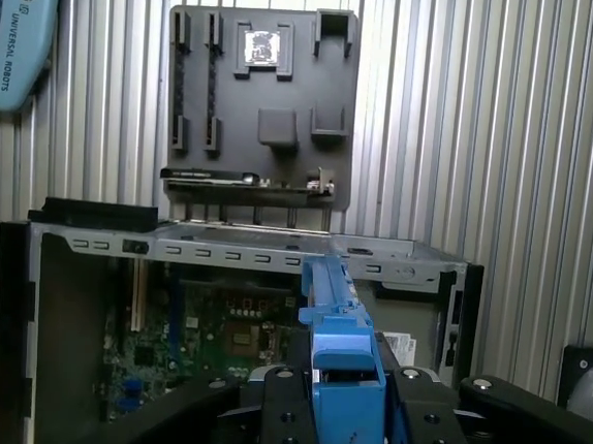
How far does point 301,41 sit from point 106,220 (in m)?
0.280

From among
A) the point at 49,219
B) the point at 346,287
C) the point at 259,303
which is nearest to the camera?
the point at 346,287

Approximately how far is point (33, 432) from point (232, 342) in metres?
0.200

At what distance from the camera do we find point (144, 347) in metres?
0.466

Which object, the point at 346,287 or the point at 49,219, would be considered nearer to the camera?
the point at 346,287

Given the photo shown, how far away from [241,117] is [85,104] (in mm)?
178

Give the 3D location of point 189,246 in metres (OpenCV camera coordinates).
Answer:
(-0.078, 0.018, 0.302)

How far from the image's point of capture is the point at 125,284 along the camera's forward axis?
18.09 inches

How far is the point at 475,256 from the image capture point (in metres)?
0.472

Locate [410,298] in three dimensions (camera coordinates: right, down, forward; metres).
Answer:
(0.089, 0.060, 0.315)

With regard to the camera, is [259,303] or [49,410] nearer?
[49,410]

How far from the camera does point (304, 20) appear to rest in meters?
0.450

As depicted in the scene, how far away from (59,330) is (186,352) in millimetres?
150

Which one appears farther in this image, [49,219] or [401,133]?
[401,133]

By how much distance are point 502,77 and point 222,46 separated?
316mm

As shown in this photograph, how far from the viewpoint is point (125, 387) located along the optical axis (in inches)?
18.43

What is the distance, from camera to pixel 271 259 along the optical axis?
0.301 m

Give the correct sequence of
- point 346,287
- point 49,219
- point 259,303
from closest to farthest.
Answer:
point 346,287 < point 49,219 < point 259,303

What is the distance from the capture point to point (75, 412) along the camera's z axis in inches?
15.76

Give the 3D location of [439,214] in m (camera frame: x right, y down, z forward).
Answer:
(0.166, -0.009, 0.468)

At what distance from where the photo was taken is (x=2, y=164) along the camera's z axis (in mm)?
474

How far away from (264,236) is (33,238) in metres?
0.180

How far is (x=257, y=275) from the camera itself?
0.317 meters
